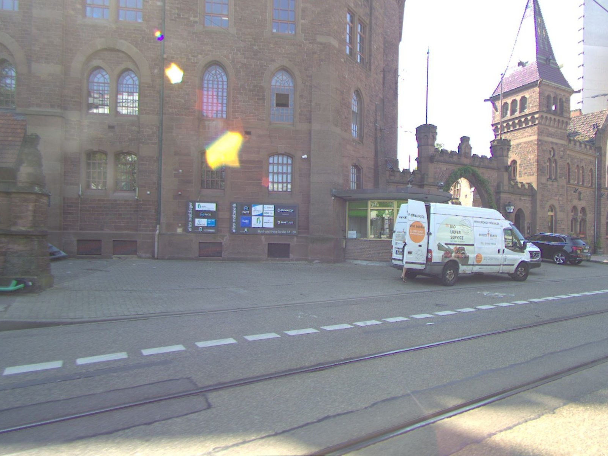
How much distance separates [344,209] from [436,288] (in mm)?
7254

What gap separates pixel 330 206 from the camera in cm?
1667

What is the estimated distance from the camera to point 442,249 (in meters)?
11.9

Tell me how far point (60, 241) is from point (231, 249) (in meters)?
7.11

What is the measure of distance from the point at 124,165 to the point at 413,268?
13.5m

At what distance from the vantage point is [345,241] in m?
17.2

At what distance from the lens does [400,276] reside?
12.3m

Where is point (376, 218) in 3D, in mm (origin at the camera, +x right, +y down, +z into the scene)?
(3811, -496, 19775)

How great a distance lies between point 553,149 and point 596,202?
7575 mm

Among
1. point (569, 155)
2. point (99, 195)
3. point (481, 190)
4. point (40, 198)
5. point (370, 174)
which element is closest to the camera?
point (40, 198)

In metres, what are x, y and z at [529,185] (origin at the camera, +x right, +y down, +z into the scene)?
(16.10, -2.91, 26.83)

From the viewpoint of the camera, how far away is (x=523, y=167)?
27.3 m

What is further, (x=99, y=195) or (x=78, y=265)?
(x=99, y=195)

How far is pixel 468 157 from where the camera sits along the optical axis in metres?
24.5

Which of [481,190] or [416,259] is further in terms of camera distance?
[481,190]

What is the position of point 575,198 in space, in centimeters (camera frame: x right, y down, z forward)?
(2159, -228, 2981)

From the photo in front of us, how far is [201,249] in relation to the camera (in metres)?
16.4

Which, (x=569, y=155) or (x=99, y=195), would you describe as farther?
(x=569, y=155)

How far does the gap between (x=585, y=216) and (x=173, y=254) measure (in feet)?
106

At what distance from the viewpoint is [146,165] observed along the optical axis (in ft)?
53.2

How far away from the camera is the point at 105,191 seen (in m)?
16.2

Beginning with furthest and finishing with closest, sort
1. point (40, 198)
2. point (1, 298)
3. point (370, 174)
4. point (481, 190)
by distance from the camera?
point (481, 190)
point (370, 174)
point (40, 198)
point (1, 298)

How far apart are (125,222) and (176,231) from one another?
227 centimetres
